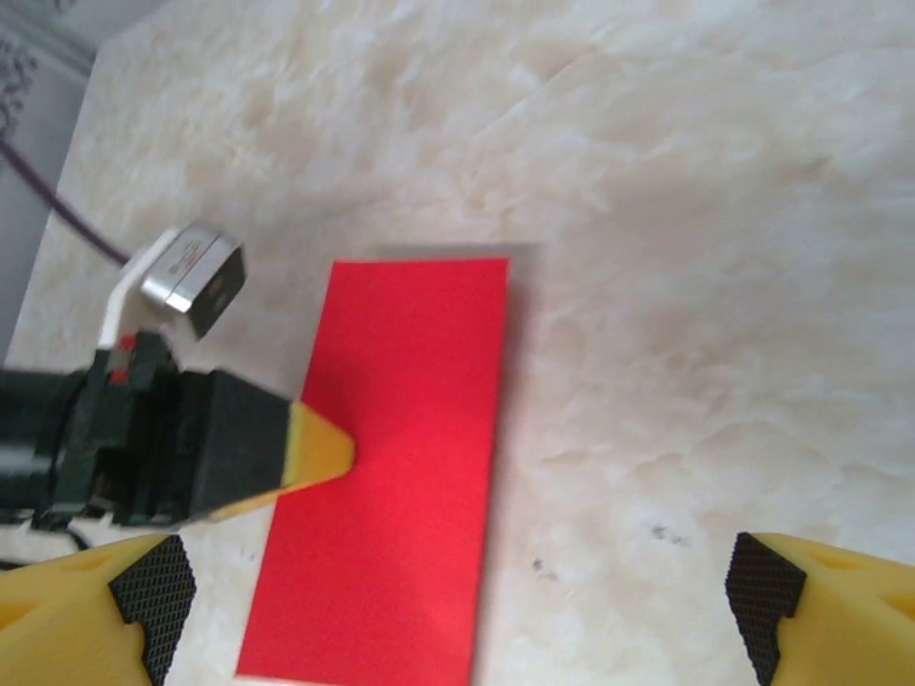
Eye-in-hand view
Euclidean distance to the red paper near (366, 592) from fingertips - 16 centimetres
